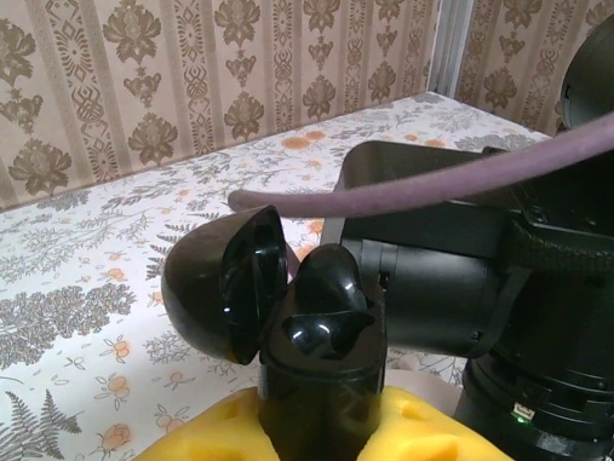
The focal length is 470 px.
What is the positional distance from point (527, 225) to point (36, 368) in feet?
1.198

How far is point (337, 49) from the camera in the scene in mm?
756

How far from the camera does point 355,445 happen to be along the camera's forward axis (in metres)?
0.070

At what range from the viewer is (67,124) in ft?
1.857

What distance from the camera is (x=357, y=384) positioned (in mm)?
66

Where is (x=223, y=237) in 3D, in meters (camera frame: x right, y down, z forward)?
(-0.014, 0.001, 0.077)

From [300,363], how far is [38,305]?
0.418m

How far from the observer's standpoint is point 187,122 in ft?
2.165

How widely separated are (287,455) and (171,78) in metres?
0.617

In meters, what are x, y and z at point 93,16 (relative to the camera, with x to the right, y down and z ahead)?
(-0.238, -0.239, 0.532)

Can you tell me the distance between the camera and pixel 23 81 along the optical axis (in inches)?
20.45

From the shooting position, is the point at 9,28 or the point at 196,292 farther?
the point at 9,28

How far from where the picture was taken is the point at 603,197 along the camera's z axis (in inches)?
5.84

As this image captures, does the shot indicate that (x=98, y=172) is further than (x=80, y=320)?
Yes

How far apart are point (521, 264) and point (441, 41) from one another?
844mm

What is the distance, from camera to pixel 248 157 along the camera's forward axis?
648 mm

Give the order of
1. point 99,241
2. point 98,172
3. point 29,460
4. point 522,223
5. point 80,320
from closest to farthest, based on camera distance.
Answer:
1. point 522,223
2. point 29,460
3. point 80,320
4. point 99,241
5. point 98,172

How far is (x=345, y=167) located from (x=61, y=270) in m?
0.386

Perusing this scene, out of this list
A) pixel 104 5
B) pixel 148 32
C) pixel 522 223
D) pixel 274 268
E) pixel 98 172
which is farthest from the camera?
pixel 98 172

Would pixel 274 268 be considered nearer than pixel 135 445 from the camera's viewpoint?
Yes

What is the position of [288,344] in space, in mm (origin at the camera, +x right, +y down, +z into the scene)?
(-3, 18, 72)

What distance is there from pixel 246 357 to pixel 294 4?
0.692 m

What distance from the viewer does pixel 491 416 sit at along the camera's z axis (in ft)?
0.582
